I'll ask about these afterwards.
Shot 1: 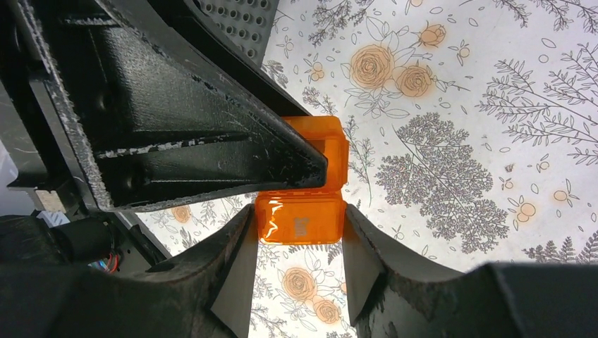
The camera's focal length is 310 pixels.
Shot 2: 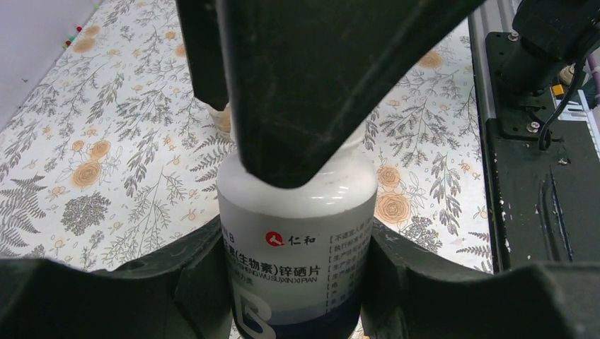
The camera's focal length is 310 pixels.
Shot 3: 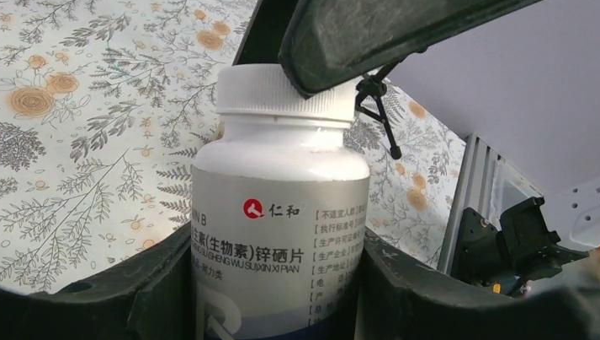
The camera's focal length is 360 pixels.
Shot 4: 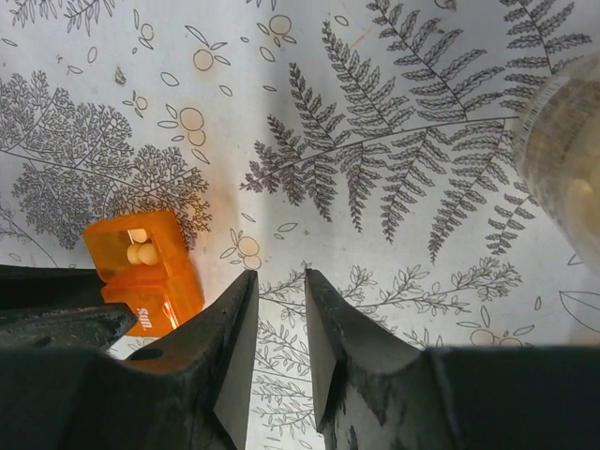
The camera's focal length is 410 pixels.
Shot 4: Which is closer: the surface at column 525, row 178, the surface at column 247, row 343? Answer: The surface at column 247, row 343 is the nearer one.
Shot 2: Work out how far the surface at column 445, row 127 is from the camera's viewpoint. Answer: It's about 41.0 centimeters away.
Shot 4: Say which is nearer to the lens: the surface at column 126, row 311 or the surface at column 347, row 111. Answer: The surface at column 347, row 111, it seems.
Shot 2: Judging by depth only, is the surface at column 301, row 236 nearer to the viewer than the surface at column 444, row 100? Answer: Yes
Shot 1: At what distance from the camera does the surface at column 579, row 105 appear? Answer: Estimated at 22.7 centimeters.
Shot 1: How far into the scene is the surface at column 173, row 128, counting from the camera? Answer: 10.8 centimeters or so.
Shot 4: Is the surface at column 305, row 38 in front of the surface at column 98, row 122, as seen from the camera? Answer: Yes
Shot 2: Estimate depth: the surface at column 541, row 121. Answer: The camera is 38.9 centimeters from the surface at column 541, row 121.
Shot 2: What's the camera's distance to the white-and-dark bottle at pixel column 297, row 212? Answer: About 7.9 centimeters from the camera.
